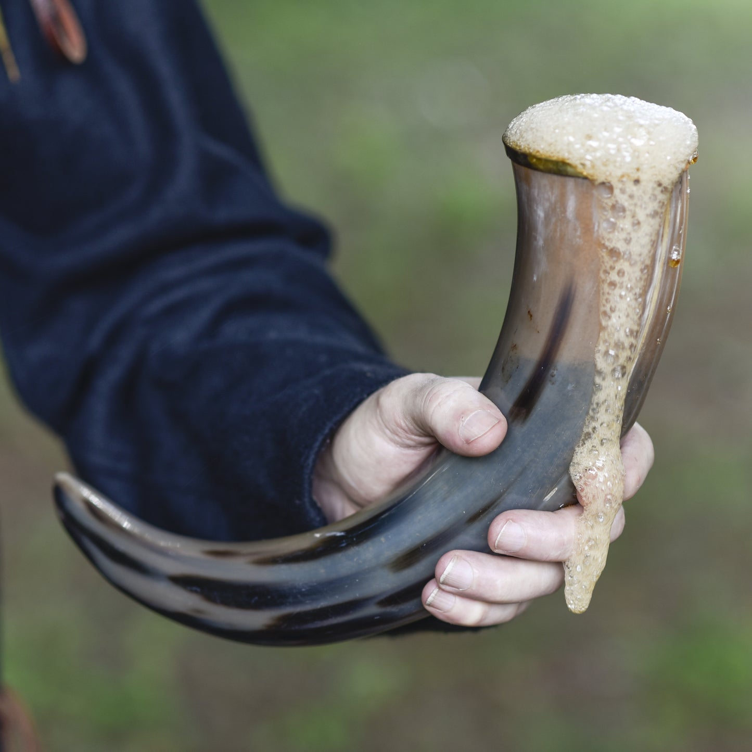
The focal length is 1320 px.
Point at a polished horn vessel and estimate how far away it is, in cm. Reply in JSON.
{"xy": [452, 486], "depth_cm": 43.9}
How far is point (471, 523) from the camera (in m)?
0.44
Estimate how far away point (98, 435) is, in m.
0.58
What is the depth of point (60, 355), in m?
0.59
